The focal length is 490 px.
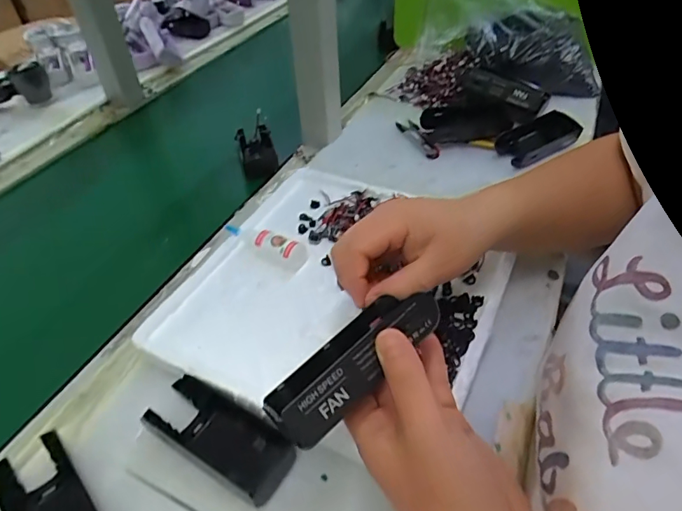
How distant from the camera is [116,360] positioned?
404 mm

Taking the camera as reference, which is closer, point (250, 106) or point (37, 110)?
point (37, 110)

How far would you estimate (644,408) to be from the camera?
0.681 ft

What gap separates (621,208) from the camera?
0.416m

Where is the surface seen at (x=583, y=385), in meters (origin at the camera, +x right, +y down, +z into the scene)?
(0.123, 0.066, 0.248)

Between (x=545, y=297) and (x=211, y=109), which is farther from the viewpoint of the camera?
(x=211, y=109)

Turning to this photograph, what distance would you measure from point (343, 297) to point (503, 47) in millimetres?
477

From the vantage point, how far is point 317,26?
1.892ft

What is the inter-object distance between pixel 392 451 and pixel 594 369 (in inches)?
4.35

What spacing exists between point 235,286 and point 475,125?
362 mm

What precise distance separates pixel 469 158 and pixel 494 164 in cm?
3.0

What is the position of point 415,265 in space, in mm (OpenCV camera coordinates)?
(49, 7, 323)

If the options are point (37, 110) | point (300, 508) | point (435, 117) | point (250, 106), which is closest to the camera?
point (300, 508)

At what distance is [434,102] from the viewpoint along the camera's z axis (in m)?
0.703

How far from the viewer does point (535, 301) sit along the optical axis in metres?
0.425

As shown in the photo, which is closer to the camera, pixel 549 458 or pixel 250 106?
pixel 549 458

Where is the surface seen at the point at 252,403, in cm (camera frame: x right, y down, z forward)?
(-6.1, 10.3, 34.0)

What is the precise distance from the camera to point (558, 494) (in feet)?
0.774

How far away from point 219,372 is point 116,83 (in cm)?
51.7

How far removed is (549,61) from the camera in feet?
2.227

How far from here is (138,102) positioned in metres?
0.776

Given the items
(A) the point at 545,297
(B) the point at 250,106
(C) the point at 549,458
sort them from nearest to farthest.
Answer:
(C) the point at 549,458, (A) the point at 545,297, (B) the point at 250,106

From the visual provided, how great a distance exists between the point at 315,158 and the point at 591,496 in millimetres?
477
